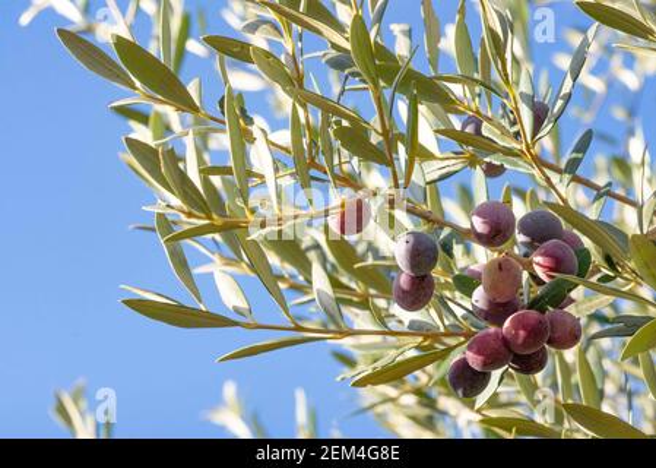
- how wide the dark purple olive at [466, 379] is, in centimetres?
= 1.8
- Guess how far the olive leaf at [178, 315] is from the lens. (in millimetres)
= 717
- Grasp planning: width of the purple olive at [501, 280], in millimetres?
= 16
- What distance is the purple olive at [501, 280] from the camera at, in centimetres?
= 69.6
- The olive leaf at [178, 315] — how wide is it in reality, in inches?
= 0.4
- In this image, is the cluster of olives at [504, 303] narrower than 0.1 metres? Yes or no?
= Yes.
